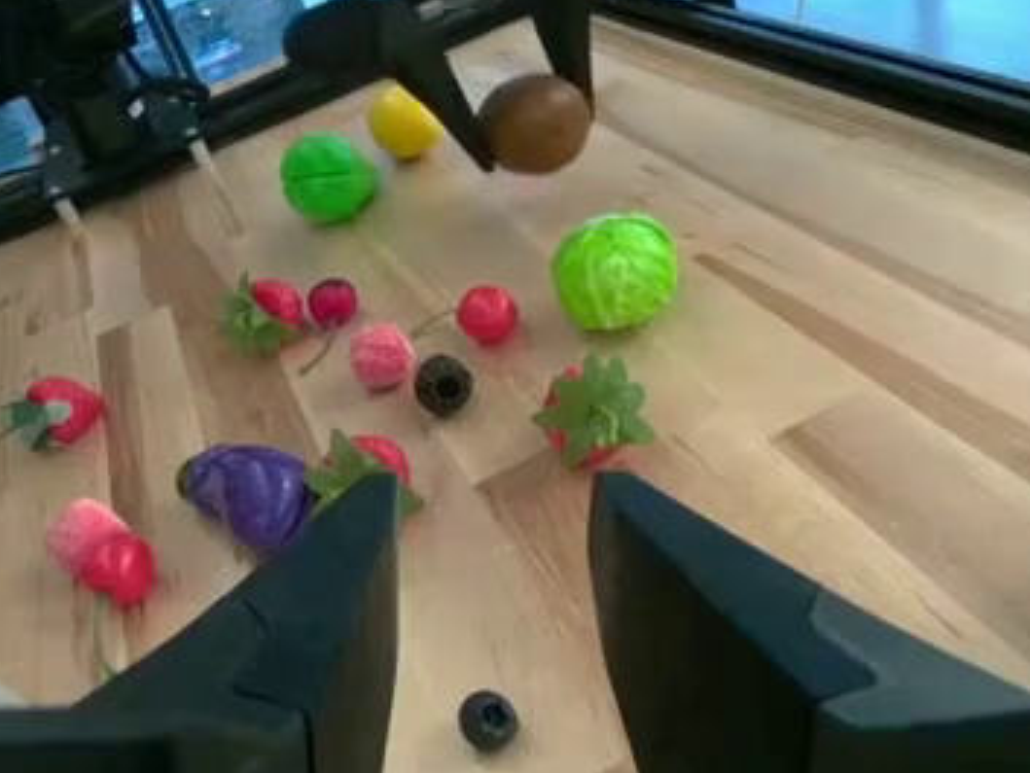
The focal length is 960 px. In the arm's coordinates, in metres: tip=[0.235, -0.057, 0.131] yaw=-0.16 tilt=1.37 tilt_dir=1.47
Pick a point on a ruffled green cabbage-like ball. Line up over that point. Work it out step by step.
Ruffled green cabbage-like ball: at (614, 275)
Where the gripper would land: below the picture
Gap right in the picture ≈ 0.033 m
Gap up in the picture ≈ 0.239 m
Picture right, in the arm's axes = (cos(yaw), sin(yaw)) = (cos(-0.16), sin(-0.16)) = (0.987, -0.159)
Picture up, in the arm's axes = (-sin(yaw), cos(yaw)) = (0.159, 0.987)
Move = gap right · picture right + gap up · picture up = 0.033 · (0.987, -0.159) + 0.239 · (0.159, 0.987) = (0.071, 0.231) m
New position = tip + move = (0.235, -0.057) + (0.071, 0.231) = (0.306, 0.174) m
Distance to move = √(0.071² + 0.231²) = 0.242 m
Lined up already (within 0.02 m)? 0.242 ≥ 0.02, so no
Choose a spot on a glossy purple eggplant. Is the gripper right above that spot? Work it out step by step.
Glossy purple eggplant: at (249, 491)
Where the gripper would land: below the picture
Gap right in the picture ≈ -0.108 m
Gap up in the picture ≈ 0.172 m
Picture right, in the arm's axes = (cos(yaw), sin(yaw)) = (cos(-0.16), sin(-0.16)) = (0.987, -0.159)
Picture up, in the arm's axes = (-sin(yaw), cos(yaw)) = (0.159, 0.987)
Move = gap right · picture right + gap up · picture up = -0.108 · (0.987, -0.159) + 0.172 · (0.159, 0.987) = (-0.079, 0.187) m
New position = tip + move = (0.235, -0.057) + (-0.079, 0.187) = (0.156, 0.130) m
Distance to move = √((-0.079)² + 0.187²) = 0.203 m
Lined up (within 0.02 m)? 0.203 ≥ 0.02, so no
